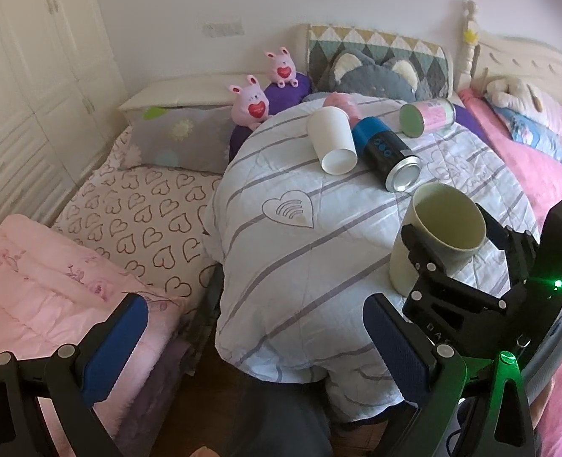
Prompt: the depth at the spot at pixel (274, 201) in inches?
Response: 13

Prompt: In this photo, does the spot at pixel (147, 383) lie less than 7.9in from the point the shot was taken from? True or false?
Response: false

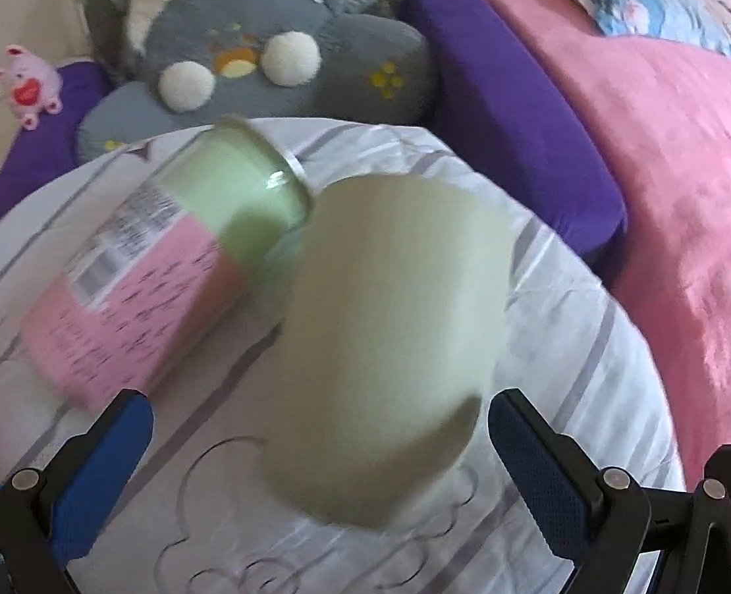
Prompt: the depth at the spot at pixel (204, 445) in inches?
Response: 6

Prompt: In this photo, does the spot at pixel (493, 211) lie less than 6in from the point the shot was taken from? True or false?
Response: true

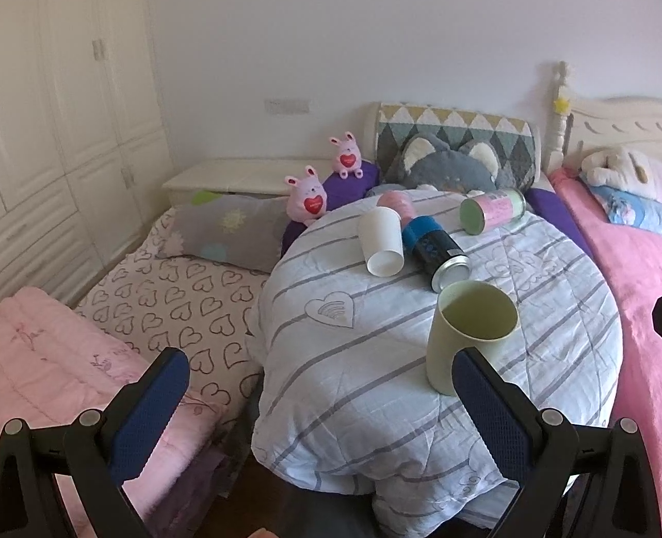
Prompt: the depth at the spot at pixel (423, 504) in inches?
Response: 11

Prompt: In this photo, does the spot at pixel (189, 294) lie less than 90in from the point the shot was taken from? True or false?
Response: true

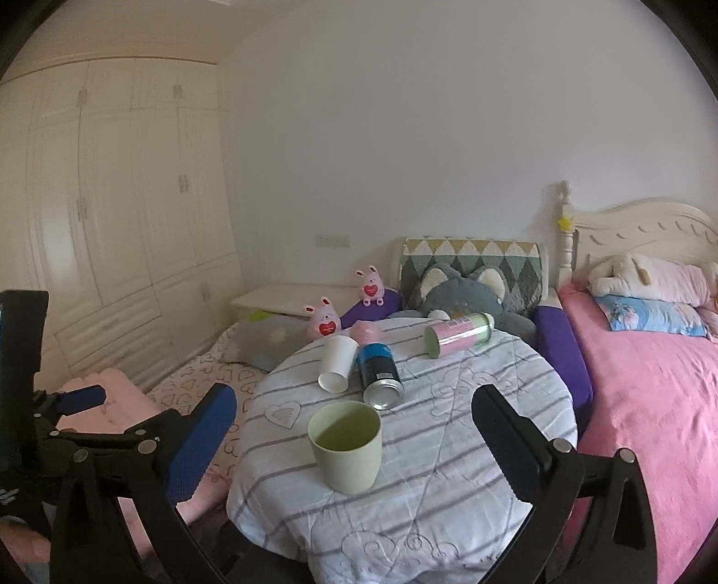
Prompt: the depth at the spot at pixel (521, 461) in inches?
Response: 3

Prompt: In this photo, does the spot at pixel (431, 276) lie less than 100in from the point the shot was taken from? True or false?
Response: true

